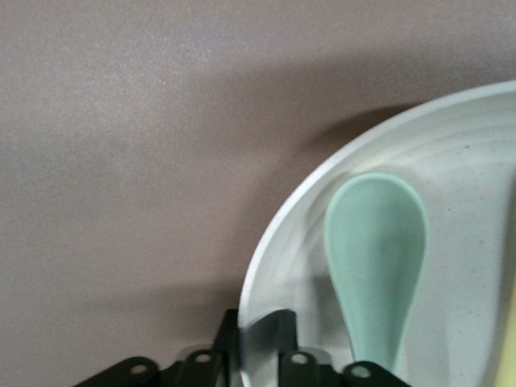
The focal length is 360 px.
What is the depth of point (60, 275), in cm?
15.4
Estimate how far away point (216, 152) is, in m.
0.138
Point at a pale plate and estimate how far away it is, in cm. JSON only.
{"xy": [468, 148], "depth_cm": 12.6}
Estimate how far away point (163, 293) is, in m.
0.155
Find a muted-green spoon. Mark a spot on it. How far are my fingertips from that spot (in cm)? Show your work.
Where the fingertips would meet: at (260, 346), depth: about 16.4 cm
Muted-green spoon: at (375, 223), depth: about 13.4 cm
Ahead = object depth - fingertip depth = 13.4 - 16.4 = -3.0 cm
Right of the fingertips: about 4.4 cm
Down from the fingertips: about -5.7 cm
Straight-line distance = sqrt(ahead^2 + right^2 + down^2) = sqrt((-3.0)^2 + 4.4^2 + (-5.7)^2) = 7.8 cm
